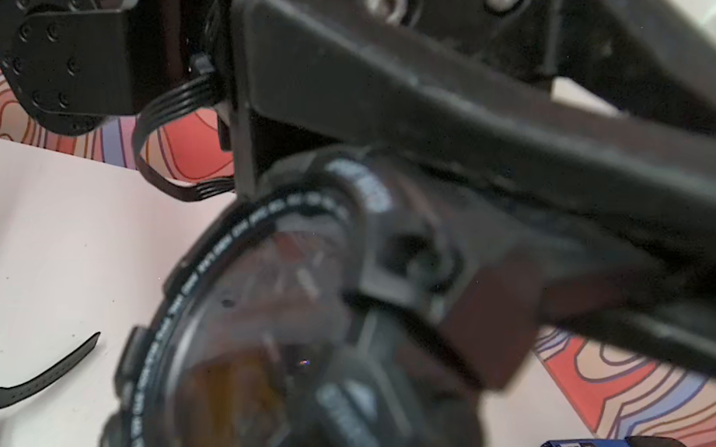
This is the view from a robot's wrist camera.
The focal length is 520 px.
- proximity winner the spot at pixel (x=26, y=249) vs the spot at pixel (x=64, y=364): spot at pixel (x=64, y=364)
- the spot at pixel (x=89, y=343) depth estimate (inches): 15.1
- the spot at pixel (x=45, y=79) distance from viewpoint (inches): 7.3
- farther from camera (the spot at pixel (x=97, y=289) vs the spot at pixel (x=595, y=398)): spot at pixel (x=595, y=398)
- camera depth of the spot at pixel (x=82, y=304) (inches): 16.6
